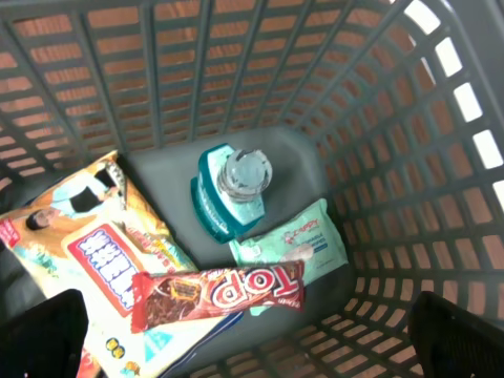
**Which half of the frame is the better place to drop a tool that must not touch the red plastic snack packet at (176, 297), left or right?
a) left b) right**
b)

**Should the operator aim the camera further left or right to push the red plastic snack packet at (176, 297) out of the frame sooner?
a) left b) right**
b)

